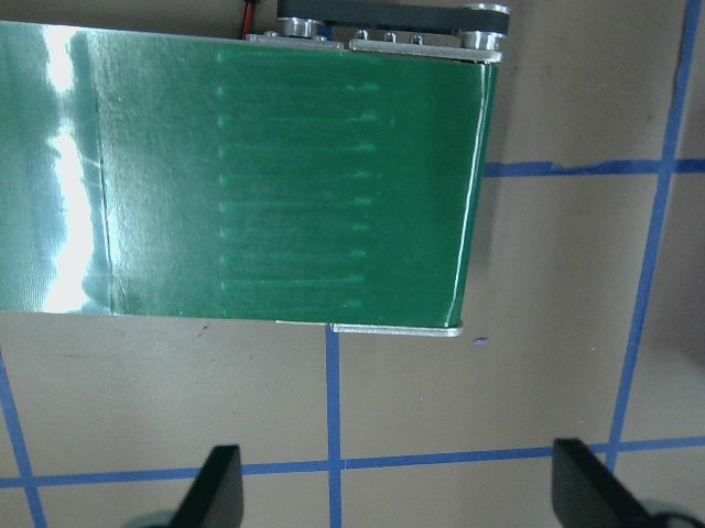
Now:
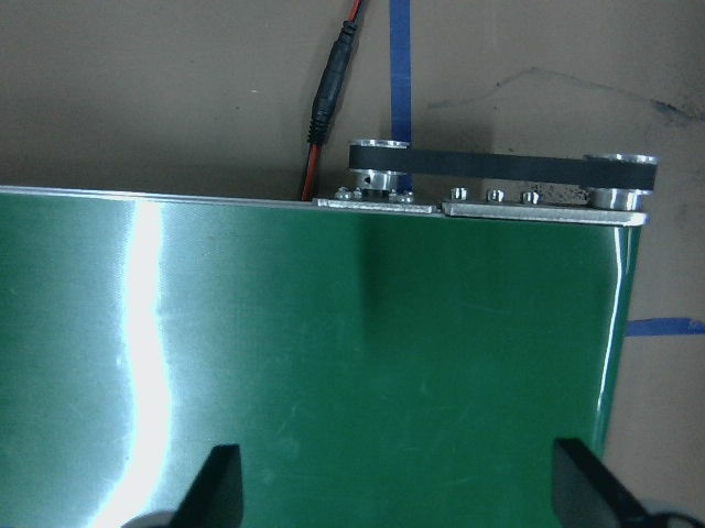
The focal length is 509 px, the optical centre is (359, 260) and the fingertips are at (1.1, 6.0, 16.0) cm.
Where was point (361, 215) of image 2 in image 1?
[285, 47]
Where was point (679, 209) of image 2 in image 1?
[544, 69]
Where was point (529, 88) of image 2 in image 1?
out of view
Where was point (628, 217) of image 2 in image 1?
[487, 55]
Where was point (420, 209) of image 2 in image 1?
[331, 45]
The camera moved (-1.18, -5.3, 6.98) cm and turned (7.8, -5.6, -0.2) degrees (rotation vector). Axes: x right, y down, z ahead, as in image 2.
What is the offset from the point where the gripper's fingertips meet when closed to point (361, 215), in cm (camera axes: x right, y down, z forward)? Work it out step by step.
Same point in image 1: (285, 47)
Lens distortion: small
Without the rotation = (285, 47) rotated by (-7.8, 5.6, 0.2) degrees = (338, 126)
Disparity in y = 126 - 215 = -89 px
Pixels from centre = 126 - 260 = -134 px
Depth = (focal length · move down - pixels from centre · move ahead) / disparity = (509 · (-5.3) - (-134) · 6.98) / (-89) = (-2697.7 - (-935.32)) / (-89) = -1762.38 / (-89) = 19.8 cm
Right of the camera = (x - centre x) · depth / focal length = (361 - 359) · 19.8 / 509 = 0.1 cm
Down from the camera = (y - centre y) · depth / focal length = (215 - 260) · 19.8 / 509 = -1.8 cm
Offset = (right, down, depth) - fingertips = (0.1, -1.8, 19.8) - (1.1, 6.0, 16.0) = (-1.0, -7.8, 3.8) cm
Would closing now pinch that exact spot? no
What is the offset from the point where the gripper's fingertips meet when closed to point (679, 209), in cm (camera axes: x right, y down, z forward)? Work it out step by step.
Same point in image 1: (544, 69)
Lens distortion: small
Without the rotation = (544, 69) rotated by (-7.8, 5.6, 0.2) degrees = (594, 139)
Disparity in x = 594 - 679 = -85 px
Pixels from centre = 594 - 359 = 235 px
Depth = (focal length · move right - pixels from centre · move ahead) / disparity = (509 · (-1.18) - 235 · 6.98) / (-85) = (-600.62 - 1640.3) / (-85) = -2240.92 / (-85) = 26.4 cm
Right of the camera = (x - centre x) · depth / focal length = (679 - 359) · 26.4 / 509 = 16.6 cm
Down from the camera = (y - centre y) · depth / focal length = (209 - 260) · 26.4 / 509 = -2.6 cm
Offset = (right, down, depth) - fingertips = (16.6, -2.6, 26.4) - (1.1, 6.0, 16.0) = (15.5, -8.6, 10.4) cm
Would closing now pinch that exact spot? no
